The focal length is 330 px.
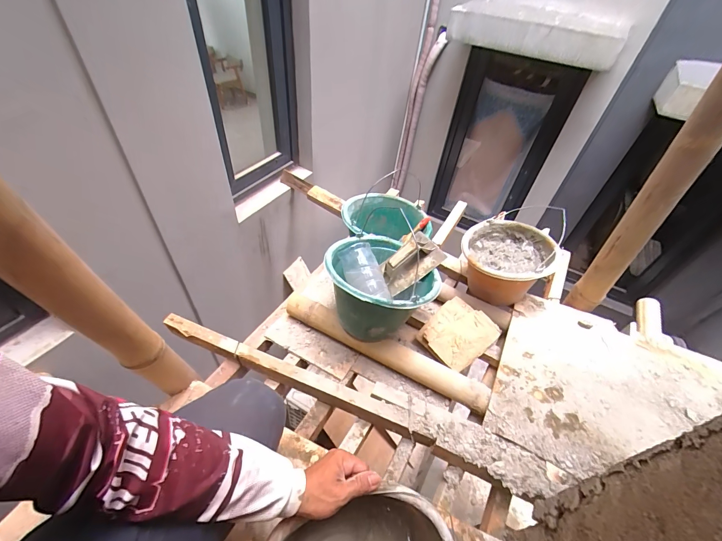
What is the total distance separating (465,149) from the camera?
2.511 meters

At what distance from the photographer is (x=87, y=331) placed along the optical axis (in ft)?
1.586

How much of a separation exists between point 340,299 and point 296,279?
1.036m

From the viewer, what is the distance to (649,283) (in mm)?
2027

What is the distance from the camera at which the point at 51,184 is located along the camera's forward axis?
2.593 ft

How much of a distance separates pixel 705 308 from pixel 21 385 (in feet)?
8.764

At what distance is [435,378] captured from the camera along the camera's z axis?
2.497 feet

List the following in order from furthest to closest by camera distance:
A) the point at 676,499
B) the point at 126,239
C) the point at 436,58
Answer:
the point at 436,58, the point at 126,239, the point at 676,499

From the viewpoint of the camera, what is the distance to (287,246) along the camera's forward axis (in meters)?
1.679

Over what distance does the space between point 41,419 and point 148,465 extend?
116 millimetres

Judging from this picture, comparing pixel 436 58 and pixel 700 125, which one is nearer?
pixel 700 125

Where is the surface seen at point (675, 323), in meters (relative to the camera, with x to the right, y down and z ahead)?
(1.840, 0.309, 1.918)

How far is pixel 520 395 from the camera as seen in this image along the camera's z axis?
28.51 inches

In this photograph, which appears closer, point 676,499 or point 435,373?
point 676,499

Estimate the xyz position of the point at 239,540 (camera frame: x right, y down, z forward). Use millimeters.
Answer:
(-214, 480, 578)

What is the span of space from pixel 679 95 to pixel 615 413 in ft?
4.151

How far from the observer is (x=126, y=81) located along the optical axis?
3.356ft

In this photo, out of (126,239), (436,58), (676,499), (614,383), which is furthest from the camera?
(436,58)

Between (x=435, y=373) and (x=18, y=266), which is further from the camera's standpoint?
(x=435, y=373)

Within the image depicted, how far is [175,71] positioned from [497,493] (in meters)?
1.383

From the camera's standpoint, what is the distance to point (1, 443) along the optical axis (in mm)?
244

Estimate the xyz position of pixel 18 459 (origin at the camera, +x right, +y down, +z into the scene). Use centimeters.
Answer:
(-26.8, 14.8, 25.5)

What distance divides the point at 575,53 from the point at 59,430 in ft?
5.839
